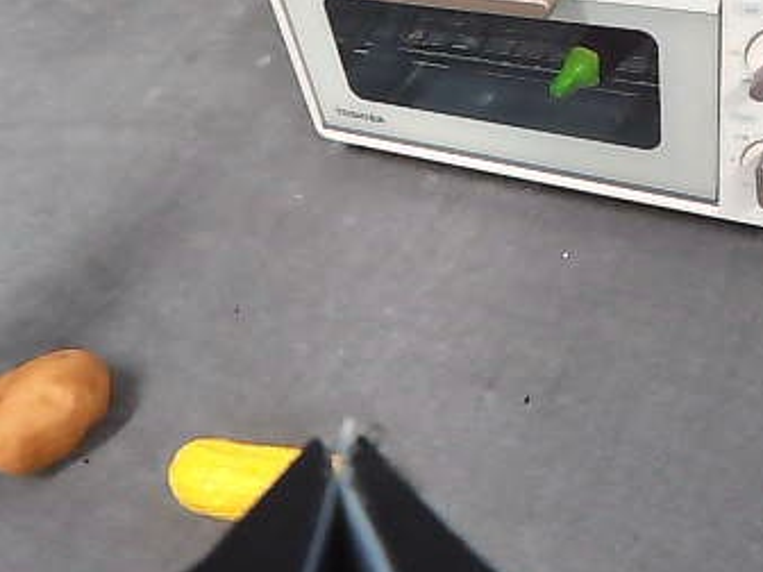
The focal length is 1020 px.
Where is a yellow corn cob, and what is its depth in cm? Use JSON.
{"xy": [221, 477], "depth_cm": 57.2}
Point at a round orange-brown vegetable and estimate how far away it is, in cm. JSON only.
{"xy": [39, 409], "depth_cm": 62.3}
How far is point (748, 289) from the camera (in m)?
0.62
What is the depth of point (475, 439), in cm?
59.3
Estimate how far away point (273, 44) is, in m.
0.91
